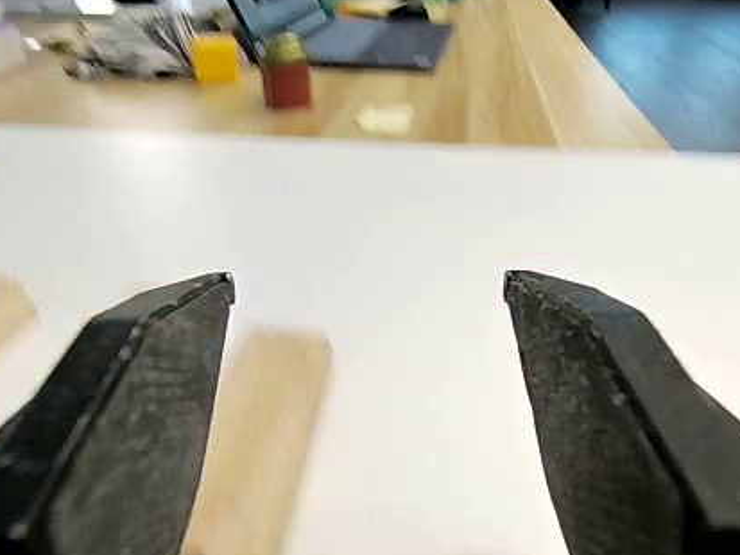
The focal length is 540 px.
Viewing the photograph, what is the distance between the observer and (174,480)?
76 millimetres

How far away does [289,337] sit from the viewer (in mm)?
230

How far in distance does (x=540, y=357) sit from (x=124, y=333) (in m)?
0.06

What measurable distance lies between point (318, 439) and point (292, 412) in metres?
0.02

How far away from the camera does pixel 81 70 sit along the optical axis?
0.68 m

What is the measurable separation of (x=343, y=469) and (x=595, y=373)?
140 mm

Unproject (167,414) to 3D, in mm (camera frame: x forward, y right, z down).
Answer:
(74, -28, 19)

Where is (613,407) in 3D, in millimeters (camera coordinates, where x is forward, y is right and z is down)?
(63, 28, 15)

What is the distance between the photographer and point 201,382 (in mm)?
88

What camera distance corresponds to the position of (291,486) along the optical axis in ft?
0.57

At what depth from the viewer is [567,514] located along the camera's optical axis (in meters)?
0.08

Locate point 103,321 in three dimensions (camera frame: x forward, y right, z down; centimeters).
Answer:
(6.9, -3.4, 0.6)

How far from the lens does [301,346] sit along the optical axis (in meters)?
0.23

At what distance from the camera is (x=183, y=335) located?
0.259 ft

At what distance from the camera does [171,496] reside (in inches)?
2.95
